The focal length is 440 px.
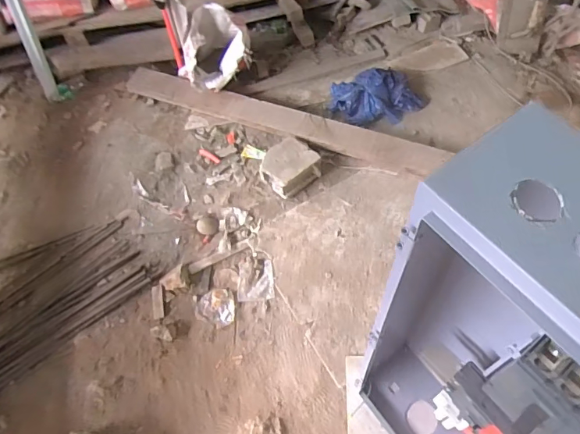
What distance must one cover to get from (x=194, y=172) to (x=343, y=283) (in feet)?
2.635

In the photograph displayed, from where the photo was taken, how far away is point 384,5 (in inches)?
83.99

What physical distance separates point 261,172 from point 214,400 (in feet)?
2.733

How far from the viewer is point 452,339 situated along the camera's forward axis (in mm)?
1068

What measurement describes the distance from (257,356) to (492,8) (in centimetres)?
189.7

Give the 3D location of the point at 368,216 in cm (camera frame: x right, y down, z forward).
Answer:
(29.4, -0.3, 163.1)

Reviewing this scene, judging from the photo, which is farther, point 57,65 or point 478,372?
point 57,65

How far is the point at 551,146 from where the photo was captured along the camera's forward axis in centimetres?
45.6

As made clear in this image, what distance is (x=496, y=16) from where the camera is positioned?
1997 mm

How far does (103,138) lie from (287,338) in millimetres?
1273

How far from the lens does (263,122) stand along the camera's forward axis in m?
1.907

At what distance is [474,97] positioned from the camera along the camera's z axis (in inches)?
72.77

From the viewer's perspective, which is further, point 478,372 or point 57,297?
point 57,297

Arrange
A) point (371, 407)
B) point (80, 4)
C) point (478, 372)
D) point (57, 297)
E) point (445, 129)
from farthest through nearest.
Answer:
point (80, 4)
point (445, 129)
point (57, 297)
point (371, 407)
point (478, 372)

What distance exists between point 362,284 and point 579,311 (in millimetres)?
1112

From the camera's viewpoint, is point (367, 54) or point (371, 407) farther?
point (367, 54)

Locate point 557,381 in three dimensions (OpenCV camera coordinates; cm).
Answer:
(38.6, 23.7, 62.0)

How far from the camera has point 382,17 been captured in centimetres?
212.4

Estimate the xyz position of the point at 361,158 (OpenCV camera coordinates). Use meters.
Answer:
(0.293, -0.240, 1.758)

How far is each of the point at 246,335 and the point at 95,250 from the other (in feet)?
2.163

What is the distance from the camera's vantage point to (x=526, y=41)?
1.972 metres

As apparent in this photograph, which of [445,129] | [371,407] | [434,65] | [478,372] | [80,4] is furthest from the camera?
[80,4]

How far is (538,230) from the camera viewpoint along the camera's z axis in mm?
420
